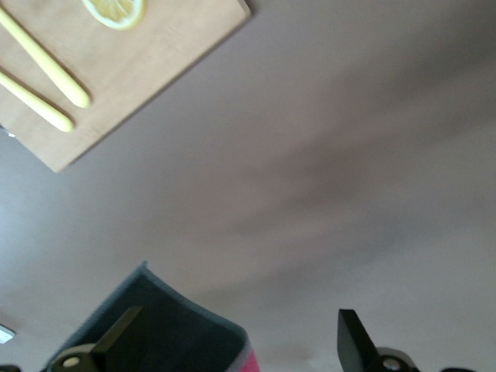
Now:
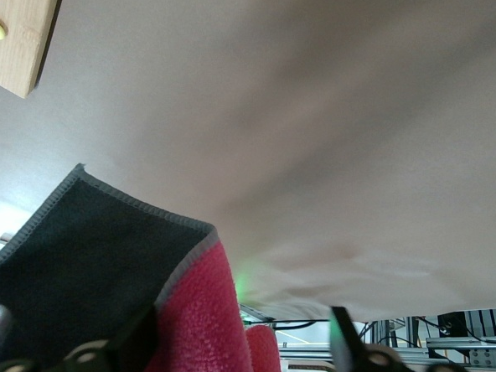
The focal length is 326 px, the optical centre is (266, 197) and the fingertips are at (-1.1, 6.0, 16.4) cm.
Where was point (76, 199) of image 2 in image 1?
[137, 291]
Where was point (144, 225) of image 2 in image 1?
[185, 319]
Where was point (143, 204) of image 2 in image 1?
[186, 300]
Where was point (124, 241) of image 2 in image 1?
[168, 332]
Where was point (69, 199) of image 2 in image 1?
[132, 290]
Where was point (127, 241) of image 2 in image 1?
[171, 332]
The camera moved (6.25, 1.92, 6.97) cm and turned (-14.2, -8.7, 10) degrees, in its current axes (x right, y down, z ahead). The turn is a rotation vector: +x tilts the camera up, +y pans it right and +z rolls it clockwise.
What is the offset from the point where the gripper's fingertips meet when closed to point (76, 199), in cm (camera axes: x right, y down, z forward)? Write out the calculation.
In image 1: (137, 291)
Lens distortion: small
Without the rotation = (137, 291) rotated by (14.2, 8.7, -10) degrees = (205, 221)
Parallax in x = 205 - 76 = 129 px
Pixels from centre = 205 - 266 = -61 px
Depth = (focal length * move right - pixels from centre * move ahead) / parallax = (326 * 6.25 - (-61) * 6.97) / 129 = (2037.5 - (-425.17)) / 129 = 2462.67 / 129 = 19.1 cm
Right of the camera: about -11.3 cm
Down from the camera: about 0.1 cm
Offset = (right, down, depth) - fingertips = (-11.3, 0.1, 19.1) - (-1.1, 6.0, 16.4) = (-10.2, -5.9, 2.7) cm
Between the fingers? no
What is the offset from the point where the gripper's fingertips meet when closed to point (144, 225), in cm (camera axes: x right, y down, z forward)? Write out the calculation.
In image 1: (185, 319)
Lens distortion: small
Without the rotation = (185, 319) rotated by (14.2, 8.7, -10) degrees = (253, 239)
Parallax in x = 253 - 144 = 109 px
Pixels from centre = 253 - 266 = -13 px
Depth = (focal length * move right - pixels from centre * move ahead) / parallax = (326 * 6.25 - (-13) * 6.97) / 109 = (2037.5 - (-90.61)) / 109 = 2128.11 / 109 = 19.5 cm
Right of the camera = (x - centre x) * depth / focal length = (144 - 266) * 19.5 / 326 = -7.3 cm
Down from the camera = (y - centre y) * depth / focal length = (225 - 197) * 19.5 / 326 = 1.7 cm
Offset = (right, down, depth) - fingertips = (-7.3, 1.7, 19.5) - (-1.1, 6.0, 16.4) = (-6.2, -4.3, 3.1) cm
Between the fingers? no
